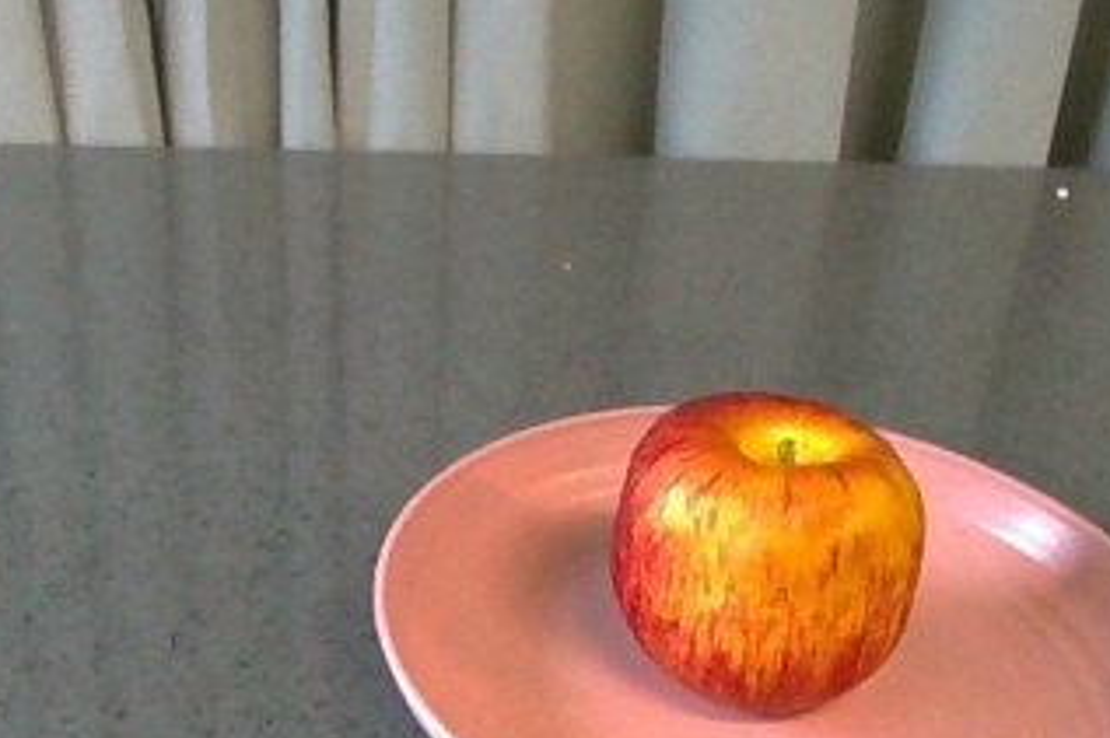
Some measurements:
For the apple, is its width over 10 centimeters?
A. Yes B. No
B. No
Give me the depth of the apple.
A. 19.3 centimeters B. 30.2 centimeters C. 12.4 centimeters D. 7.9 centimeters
B. 30.2 centimeters
